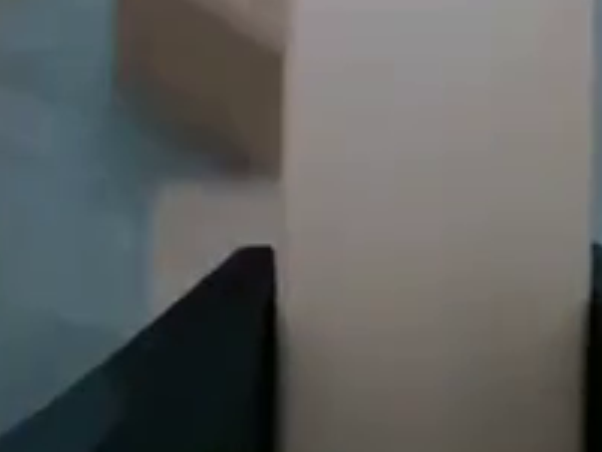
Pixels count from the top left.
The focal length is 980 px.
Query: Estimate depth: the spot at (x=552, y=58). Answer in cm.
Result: roughly 8.4 centimeters
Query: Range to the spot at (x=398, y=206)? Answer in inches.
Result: roughly 3.3 inches
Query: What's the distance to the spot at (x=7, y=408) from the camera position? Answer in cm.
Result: roughly 16.1 centimeters
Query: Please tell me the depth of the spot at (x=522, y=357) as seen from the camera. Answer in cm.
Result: roughly 8.5 centimeters
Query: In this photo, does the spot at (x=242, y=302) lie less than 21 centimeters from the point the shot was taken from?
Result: yes
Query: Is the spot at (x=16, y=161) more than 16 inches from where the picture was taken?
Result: no
